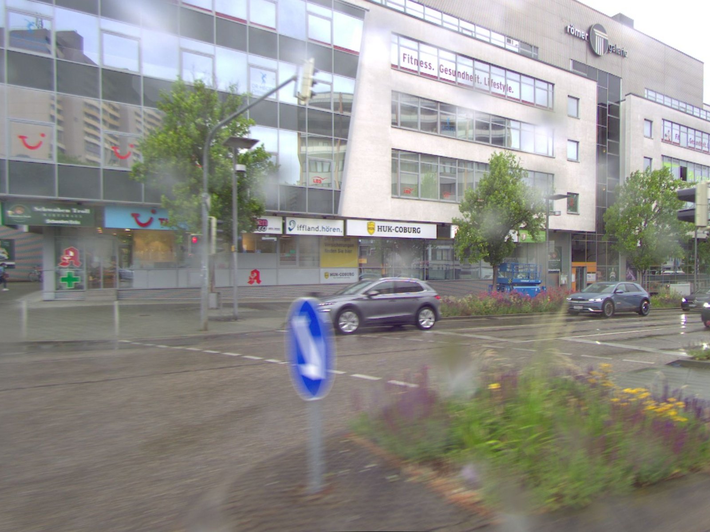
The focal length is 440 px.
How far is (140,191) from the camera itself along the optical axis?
20.8 m

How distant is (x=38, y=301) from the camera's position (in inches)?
793

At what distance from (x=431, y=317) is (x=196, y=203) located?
941 cm

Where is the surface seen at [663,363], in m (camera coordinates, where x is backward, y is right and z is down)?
(-7.45, 5.51, 1.68)

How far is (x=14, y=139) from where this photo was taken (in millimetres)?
18790

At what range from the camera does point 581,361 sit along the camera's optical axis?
7.69m

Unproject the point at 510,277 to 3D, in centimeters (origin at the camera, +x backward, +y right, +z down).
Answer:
(-2736, 998, 72)

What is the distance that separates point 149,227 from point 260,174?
702 centimetres

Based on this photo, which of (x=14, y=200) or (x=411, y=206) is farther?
(x=411, y=206)

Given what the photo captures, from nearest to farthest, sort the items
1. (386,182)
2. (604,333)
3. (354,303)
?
1. (354,303)
2. (604,333)
3. (386,182)

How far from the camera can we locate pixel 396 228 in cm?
2784

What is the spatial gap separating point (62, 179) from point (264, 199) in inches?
328

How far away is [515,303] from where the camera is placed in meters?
20.1

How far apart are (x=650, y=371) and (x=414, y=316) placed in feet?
23.7

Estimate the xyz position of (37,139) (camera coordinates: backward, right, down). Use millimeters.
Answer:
(-19036, -13105, -5033)

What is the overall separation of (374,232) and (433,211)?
4760 mm

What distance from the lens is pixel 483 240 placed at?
26.3 metres

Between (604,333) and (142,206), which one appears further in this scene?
(142,206)

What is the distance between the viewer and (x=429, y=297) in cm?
1377

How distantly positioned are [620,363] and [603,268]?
3835 centimetres

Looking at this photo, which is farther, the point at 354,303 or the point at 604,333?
the point at 604,333

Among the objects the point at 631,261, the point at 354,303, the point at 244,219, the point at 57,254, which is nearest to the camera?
the point at 354,303

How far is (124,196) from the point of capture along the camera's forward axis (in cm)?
2053
